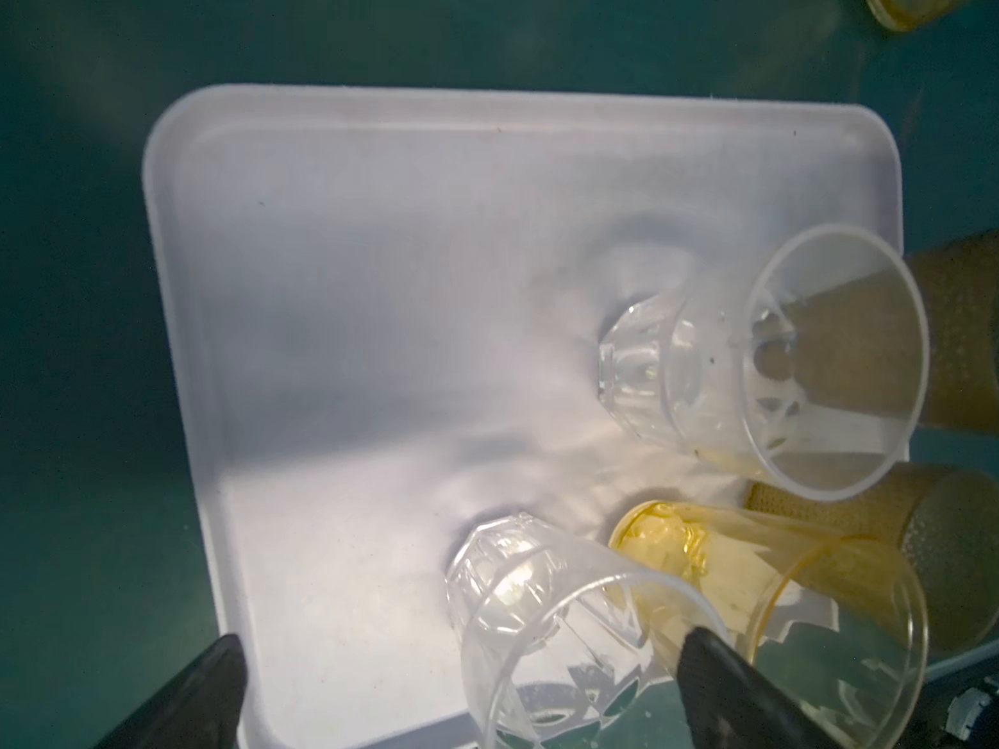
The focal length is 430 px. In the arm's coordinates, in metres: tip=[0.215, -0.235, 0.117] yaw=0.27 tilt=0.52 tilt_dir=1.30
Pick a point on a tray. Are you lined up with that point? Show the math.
Tray: at (404, 247)
Where the gripper would land: (398, 501)
Gap right in the picture: about 0.002 m
Gap up in the picture: about 0.105 m
Picture right, in the arm's axes = (cos(yaw), sin(yaw)) = (cos(0.27), sin(0.27)) = (0.964, 0.267)
Picture up, in the arm's axes = (-sin(yaw), cos(yaw)) = (-0.267, 0.964)
Move = gap right * picture right + gap up * picture up = 0.002 * (0.964, 0.267) + 0.105 * (-0.267, 0.964) = (-0.026, 0.102) m
Target = tip + move = (0.215, -0.235) + (-0.026, 0.102) = (0.189, -0.133) m
Distance to move = sqrt((-0.026)^2 + 0.102^2) = 0.105 m
Lined up (within 0.02 m)? 0.105 >= 0.02, so no
